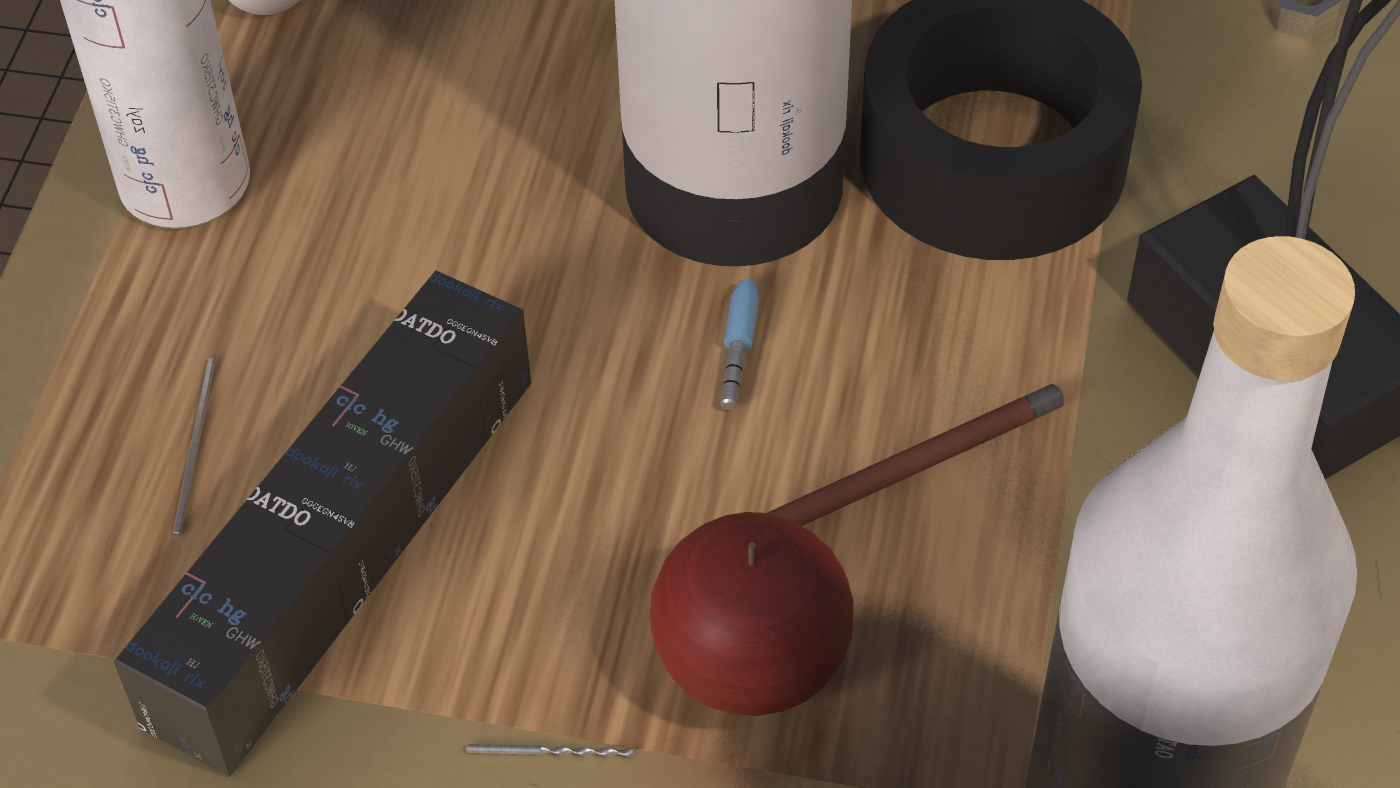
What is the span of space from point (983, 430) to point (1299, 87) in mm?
232

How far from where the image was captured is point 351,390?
2.888 ft

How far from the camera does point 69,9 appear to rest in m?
0.90

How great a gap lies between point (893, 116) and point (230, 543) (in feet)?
1.00

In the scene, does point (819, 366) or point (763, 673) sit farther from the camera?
point (819, 366)

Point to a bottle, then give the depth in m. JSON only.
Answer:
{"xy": [1211, 559], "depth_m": 0.628}

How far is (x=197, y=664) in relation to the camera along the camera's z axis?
32.01 inches

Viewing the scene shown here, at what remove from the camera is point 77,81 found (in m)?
2.00

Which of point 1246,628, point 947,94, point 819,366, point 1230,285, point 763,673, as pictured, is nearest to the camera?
point 1230,285

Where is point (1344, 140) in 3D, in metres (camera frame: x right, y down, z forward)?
(0.263, -0.103, 1.009)

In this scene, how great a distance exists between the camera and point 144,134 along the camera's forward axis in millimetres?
939

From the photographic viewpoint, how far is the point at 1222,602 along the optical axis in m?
0.63

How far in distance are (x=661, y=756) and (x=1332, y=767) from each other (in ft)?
0.74

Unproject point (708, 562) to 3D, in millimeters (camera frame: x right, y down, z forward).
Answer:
(3, 56, 816)

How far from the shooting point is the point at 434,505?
2.960 feet

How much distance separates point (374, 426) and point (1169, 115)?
364 millimetres

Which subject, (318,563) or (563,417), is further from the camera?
(563,417)

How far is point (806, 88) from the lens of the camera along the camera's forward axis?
2.970 feet
